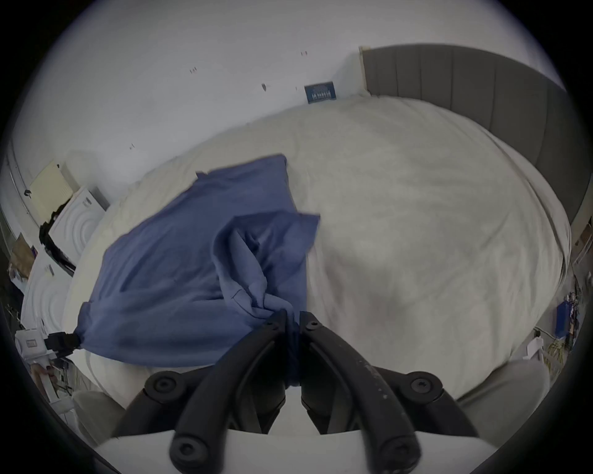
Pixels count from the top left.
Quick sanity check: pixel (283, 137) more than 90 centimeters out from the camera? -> No.
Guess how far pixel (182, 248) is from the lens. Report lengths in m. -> 0.238
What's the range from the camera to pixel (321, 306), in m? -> 0.155
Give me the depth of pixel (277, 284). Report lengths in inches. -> 6.7
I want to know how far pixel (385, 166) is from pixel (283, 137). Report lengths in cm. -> 31.1
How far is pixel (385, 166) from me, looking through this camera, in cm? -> 25.8
